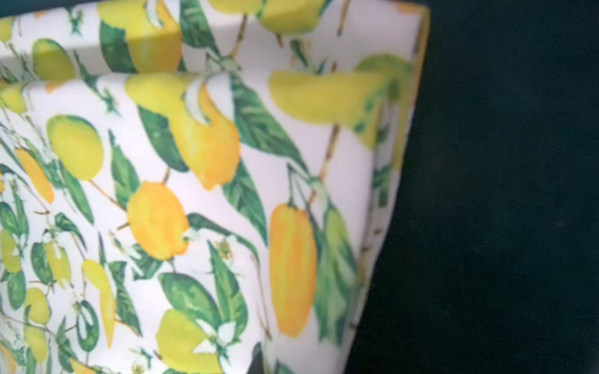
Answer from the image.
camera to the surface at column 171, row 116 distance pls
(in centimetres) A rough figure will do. roughly 8 centimetres
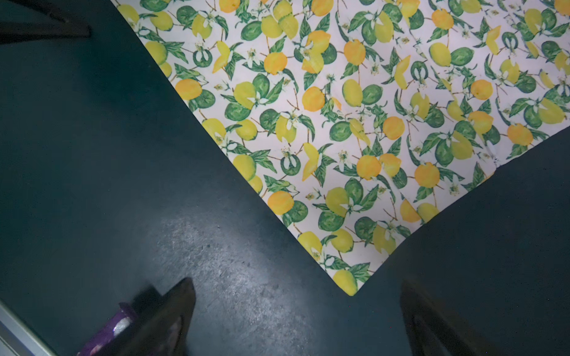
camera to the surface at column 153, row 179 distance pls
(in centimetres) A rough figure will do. roughly 20 centimetres
